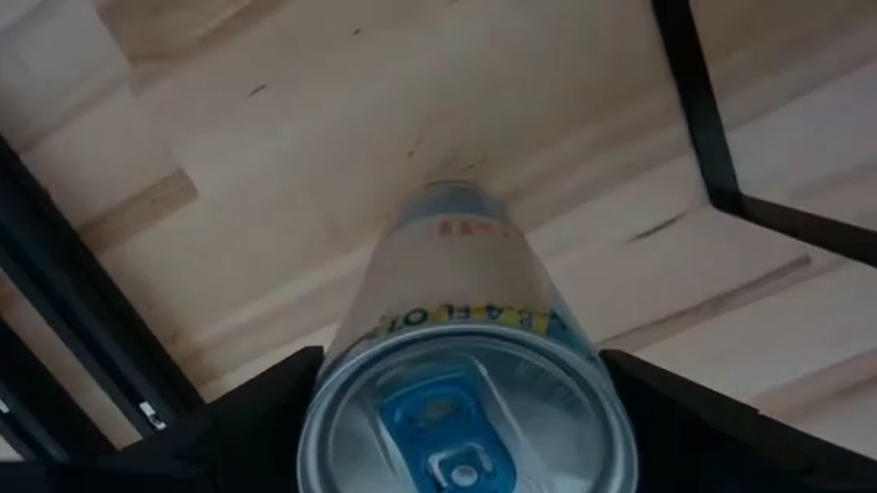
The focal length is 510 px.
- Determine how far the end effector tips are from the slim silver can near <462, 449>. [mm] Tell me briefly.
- roughly 34 millimetres
